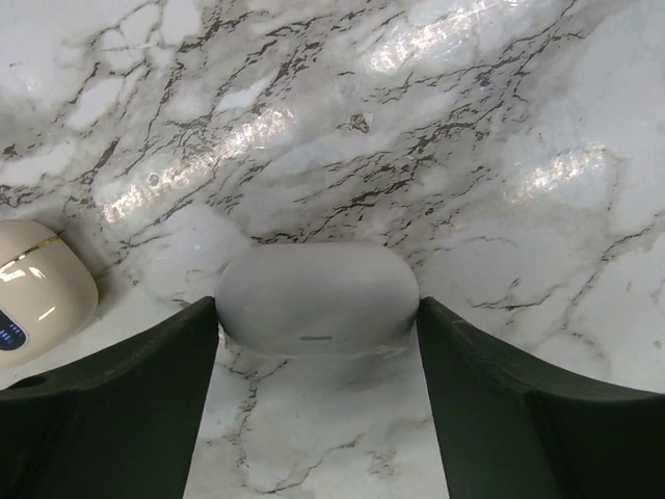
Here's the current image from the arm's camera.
With respect to the fingers, the cream round case @ (36,291) is located on the left.
The Euclidean distance from the gripper fingertips to the oval case @ (317,299) is 2.3 cm.
